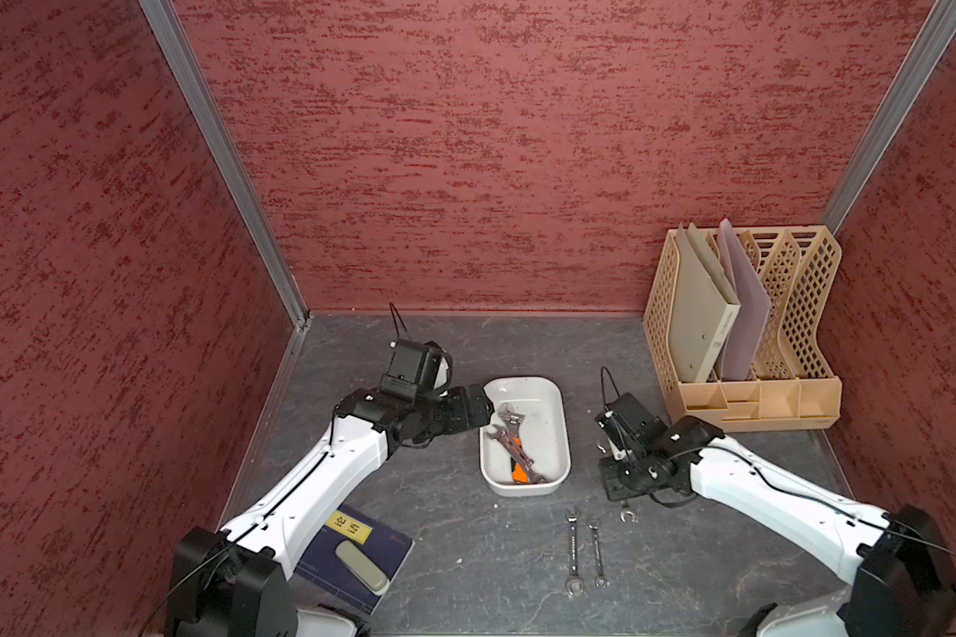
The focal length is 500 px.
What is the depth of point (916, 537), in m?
0.431
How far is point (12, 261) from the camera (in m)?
0.553
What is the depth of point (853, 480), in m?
0.997
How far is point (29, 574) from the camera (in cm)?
57.6
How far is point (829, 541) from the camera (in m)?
0.460
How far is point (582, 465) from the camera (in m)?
0.973
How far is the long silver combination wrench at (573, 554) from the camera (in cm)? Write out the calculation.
Actual span ≈ 14.1 cm
Edges: (573, 512), (573, 597)
Apparent span = 597 - 512 = 85 px
Distance from the camera = focal length × actual span / apparent span = 500 × 14.1 / 85 = 82.9 cm
